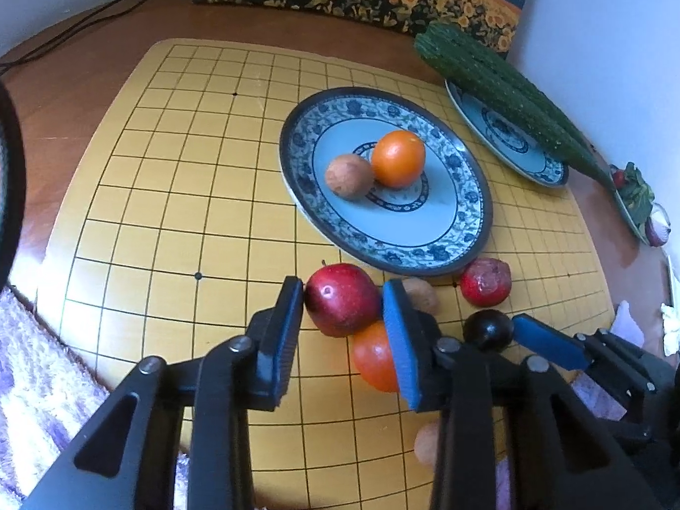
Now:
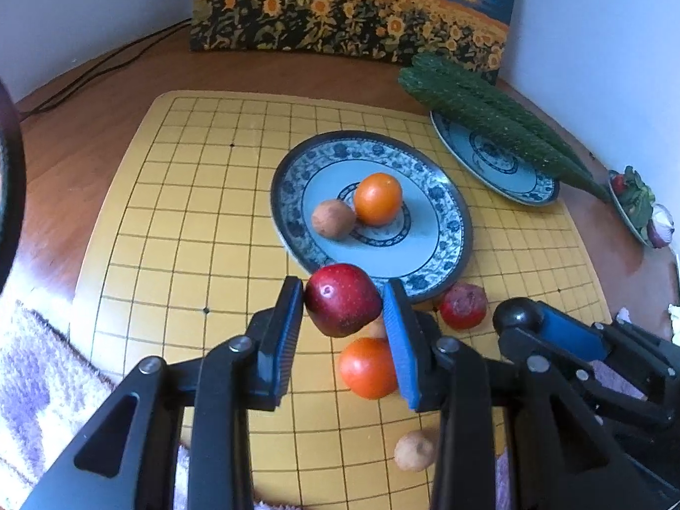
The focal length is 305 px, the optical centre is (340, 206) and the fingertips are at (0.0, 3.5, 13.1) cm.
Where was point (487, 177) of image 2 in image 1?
[502, 151]
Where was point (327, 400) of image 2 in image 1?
[340, 387]
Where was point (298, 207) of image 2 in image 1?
[309, 162]
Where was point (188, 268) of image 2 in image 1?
[178, 226]
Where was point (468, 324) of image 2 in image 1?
[492, 301]
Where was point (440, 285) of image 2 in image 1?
[462, 258]
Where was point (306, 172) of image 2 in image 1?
[317, 126]
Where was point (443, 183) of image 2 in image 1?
[461, 152]
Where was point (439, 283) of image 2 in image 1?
[460, 256]
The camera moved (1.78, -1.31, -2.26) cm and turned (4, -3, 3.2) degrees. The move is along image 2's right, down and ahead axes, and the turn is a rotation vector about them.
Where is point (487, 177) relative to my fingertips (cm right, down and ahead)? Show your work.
Match in image 1: (502, 151)
Lens distortion: too large to triangulate
Estimated depth ≈ 27.4 cm
Right of the camera ≈ 14.5 cm
Down from the camera ≈ -2.9 cm
Offset = (right, down, depth) - fingertips = (14.5, -2.9, 27.4) - (0.0, 3.5, 13.1) = (14.5, -6.4, 14.3) cm
Is that point where the fingertips would close? no
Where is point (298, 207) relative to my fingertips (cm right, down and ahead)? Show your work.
Match in image 1: (309, 162)
Lens distortion: small
With the camera's turn undone = (309, 162) rotated by (-4, 3, -3.2) degrees = (323, 185)
Shift in x = 323 - 298 = 25 px
Pixels from centre = 323 - 340 = -17 px
Depth = (focal length * move right - pixels from centre * move ahead) / shift = (305 * 1.78 - (-17) * (-2.26)) / 25 = (542.9 - 38.42) / 25 = 504.48 / 25 = 20.2 cm
Right of the camera = (x - centre x) * depth / focal length = (298 - 340) * 20.2 / 305 = -2.8 cm
Down from the camera = (y - centre y) * depth / focal length = (207 - 206) * 20.2 / 305 = 0.1 cm
Offset = (right, down, depth) - fingertips = (-2.8, 0.1, 20.2) - (0.0, 3.5, 13.1) = (-2.8, -3.4, 7.1) cm
Is that point where the fingertips would close? no
